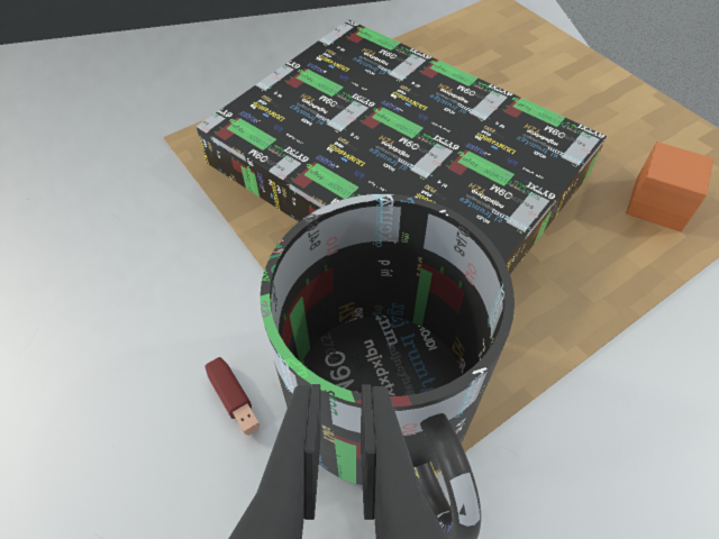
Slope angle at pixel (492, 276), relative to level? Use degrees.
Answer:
90
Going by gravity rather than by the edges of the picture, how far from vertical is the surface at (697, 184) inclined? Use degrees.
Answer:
89
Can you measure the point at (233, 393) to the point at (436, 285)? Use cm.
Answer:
11.2
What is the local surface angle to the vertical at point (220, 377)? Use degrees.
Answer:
88
